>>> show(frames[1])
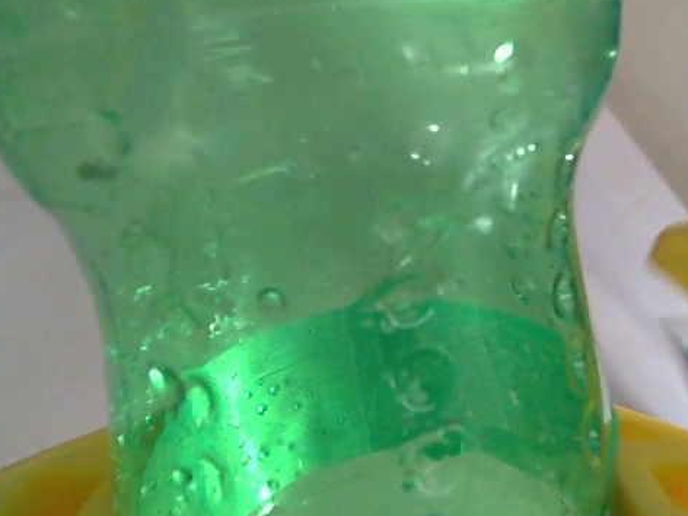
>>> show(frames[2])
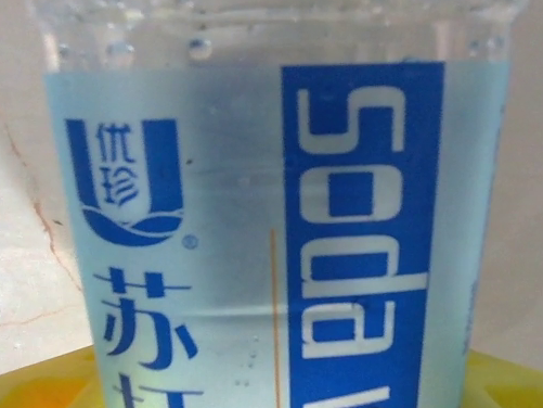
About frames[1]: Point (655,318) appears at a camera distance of 501 millimeters.
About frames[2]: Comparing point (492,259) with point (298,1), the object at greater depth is point (492,259).
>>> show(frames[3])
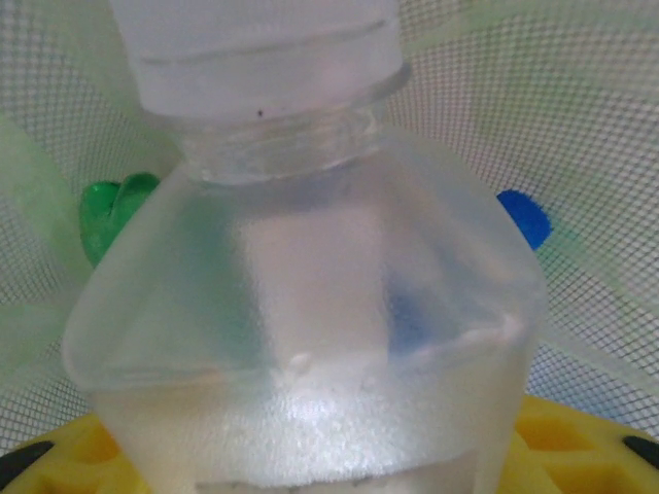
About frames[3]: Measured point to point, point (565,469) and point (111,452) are 68 millimeters apart.
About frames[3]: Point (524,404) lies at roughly 75 millimeters from the camera.
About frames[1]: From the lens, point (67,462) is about 77 millimeters away.
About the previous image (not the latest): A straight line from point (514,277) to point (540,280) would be 8 millimeters long.
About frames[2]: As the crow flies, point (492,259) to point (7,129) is 121 millimeters.
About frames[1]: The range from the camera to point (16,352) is 284 millimeters.
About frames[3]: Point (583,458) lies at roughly 58 millimeters from the camera.
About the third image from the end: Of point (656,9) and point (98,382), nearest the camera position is point (98,382).
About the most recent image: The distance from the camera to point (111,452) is 63 millimeters.
